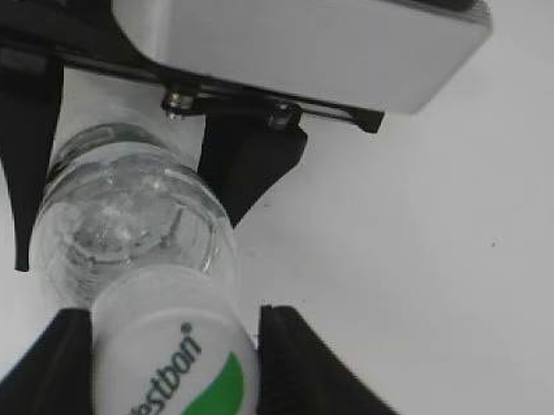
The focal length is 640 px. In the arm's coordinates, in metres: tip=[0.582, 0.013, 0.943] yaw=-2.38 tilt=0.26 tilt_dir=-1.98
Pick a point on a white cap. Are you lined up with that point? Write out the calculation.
White cap: pixel (174, 377)
Going straight down, the gripper lands at: (177, 357)
Error right in the picture ~ -0.003 m
Error up in the picture ~ 0.001 m
Picture right, in the arm's axes = (cos(yaw), sin(yaw)) = (cos(-2.38), sin(-2.38)) = (-0.724, -0.690)
Picture up, in the arm's axes = (-sin(yaw), cos(yaw)) = (0.690, -0.724)
Move = error right * picture right + error up * picture up = -0.003 * (-0.724, -0.690) + 0.001 * (0.690, -0.724) = (0.003, 0.001) m
Target = tip + move = (0.582, 0.013) + (0.003, 0.001) = (0.585, 0.014) m
Distance to move = sqrt(0.003**2 + 0.001**2) = 0.003 m
Lined up (within 0.02 m)? 0.003 < 0.02, so yes
